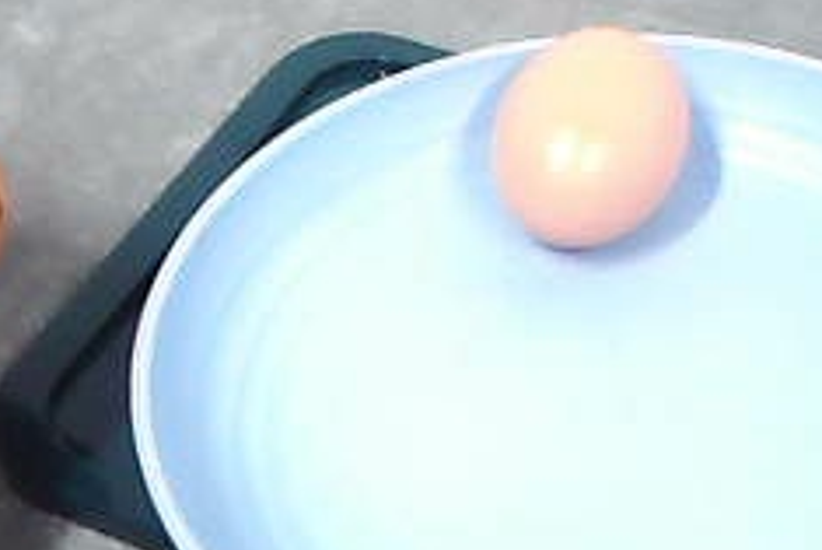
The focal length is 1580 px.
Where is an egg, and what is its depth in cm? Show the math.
Position in the image: (589, 138)
Endpoints: (589, 29), (589, 246)
Size in pixels = 246 − 29 = 217 px
Real size ≈ 5.0 cm
Depth = focal length × real size ÷ size in pixels = 1580 × 5.0 ÷ 217 = 36.4 cm
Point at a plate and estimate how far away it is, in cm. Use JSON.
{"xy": [743, 481], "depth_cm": 32.2}
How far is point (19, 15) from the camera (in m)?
0.448
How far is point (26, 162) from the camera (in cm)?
40.7
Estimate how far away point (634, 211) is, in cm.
34.9
